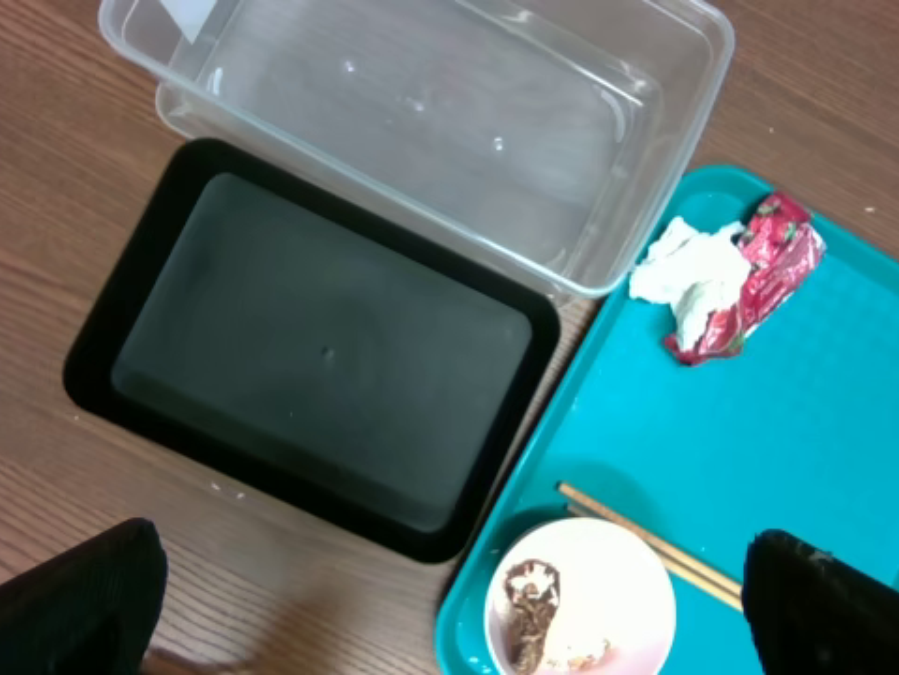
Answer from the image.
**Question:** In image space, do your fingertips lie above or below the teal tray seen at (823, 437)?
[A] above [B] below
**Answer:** [B]

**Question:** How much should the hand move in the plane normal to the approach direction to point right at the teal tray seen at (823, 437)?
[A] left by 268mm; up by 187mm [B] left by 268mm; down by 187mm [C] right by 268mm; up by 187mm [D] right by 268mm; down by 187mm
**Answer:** [D]

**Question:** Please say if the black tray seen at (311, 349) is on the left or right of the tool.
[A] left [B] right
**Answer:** [A]

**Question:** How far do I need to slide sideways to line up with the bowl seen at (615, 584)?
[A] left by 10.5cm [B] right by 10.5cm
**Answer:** [B]

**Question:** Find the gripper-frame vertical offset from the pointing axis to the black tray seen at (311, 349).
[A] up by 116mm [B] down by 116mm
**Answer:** [B]

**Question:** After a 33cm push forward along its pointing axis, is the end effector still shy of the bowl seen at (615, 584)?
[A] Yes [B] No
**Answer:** [B]

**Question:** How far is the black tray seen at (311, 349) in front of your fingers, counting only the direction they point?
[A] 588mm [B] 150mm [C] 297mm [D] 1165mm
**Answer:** [C]

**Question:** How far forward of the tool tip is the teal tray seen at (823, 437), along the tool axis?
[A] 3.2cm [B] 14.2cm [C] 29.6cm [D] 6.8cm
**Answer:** [C]

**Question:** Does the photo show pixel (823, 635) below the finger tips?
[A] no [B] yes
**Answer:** [B]

